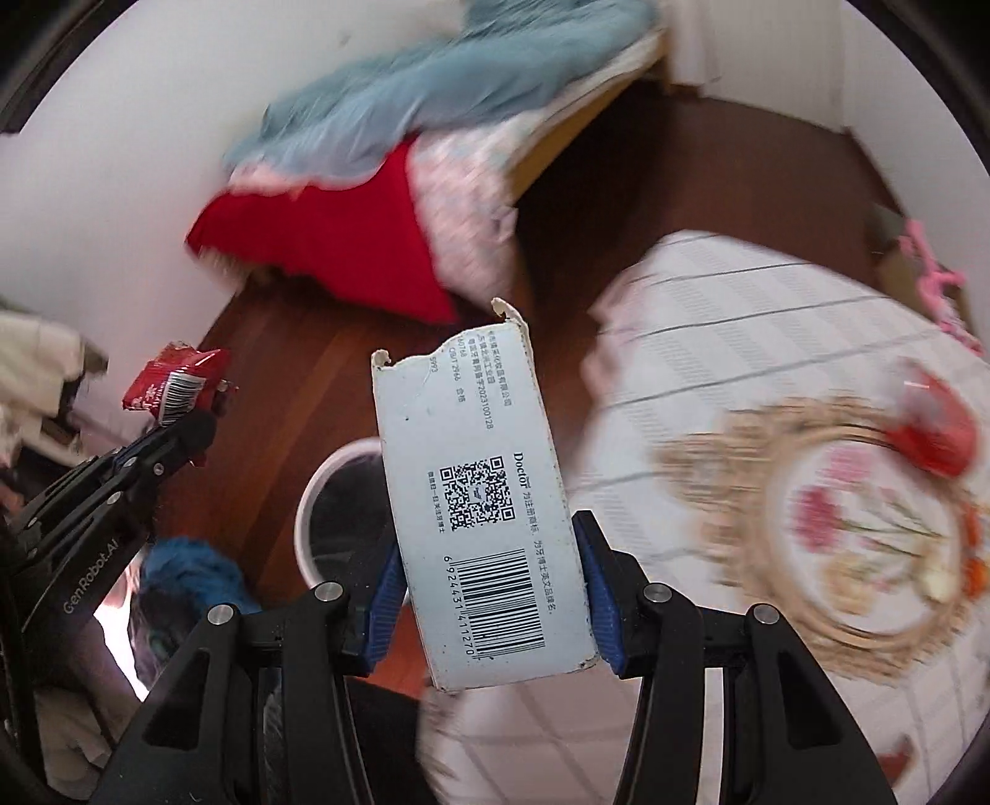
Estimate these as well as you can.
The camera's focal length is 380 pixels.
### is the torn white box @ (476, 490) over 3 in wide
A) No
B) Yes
A

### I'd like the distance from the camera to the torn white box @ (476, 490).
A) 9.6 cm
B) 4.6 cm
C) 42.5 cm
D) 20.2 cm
A

